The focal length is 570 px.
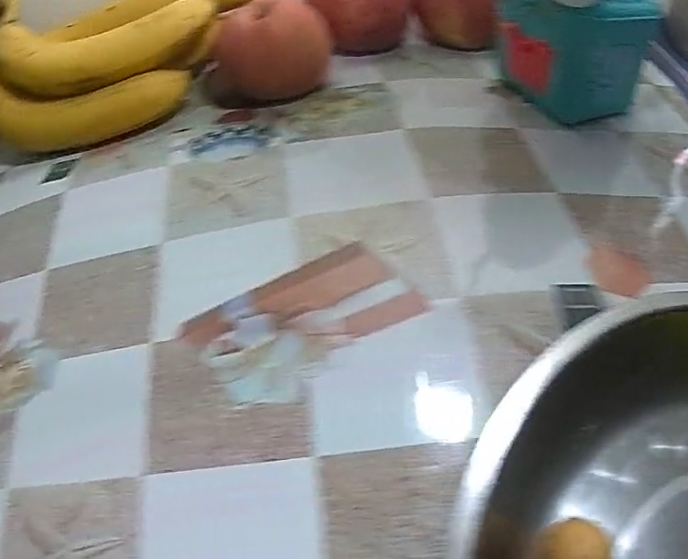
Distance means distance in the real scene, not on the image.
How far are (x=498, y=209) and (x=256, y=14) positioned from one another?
0.191 meters

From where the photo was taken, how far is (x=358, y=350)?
8.84 inches

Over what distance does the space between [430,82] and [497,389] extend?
0.743 ft

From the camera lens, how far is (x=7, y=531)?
18.3 centimetres

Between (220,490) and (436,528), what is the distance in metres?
0.080

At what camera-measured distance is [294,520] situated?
7.15 inches

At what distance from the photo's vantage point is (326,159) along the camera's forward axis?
0.304m

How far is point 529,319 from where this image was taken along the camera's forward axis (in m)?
0.228

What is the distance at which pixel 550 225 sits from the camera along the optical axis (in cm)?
26.2

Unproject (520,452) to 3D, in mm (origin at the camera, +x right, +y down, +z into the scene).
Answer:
(57, 52, 165)

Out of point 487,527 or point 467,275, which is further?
point 467,275

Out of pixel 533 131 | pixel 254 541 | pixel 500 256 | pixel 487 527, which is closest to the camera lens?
pixel 487 527

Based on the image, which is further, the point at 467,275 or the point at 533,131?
the point at 533,131

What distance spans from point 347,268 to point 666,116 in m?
0.261

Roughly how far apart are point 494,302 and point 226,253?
0.410 ft

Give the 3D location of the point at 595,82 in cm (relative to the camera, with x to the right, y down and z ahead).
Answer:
(14.6, -12.4, 29.6)

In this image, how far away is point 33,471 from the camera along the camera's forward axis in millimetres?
200

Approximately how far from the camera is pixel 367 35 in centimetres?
37.1

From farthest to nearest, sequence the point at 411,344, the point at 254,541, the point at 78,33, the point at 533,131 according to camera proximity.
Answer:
the point at 78,33
the point at 533,131
the point at 411,344
the point at 254,541

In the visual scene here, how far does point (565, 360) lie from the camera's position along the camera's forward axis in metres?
0.178

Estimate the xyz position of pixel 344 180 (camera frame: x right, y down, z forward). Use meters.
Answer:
(0.001, -0.052, 0.291)

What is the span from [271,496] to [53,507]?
9.2 centimetres
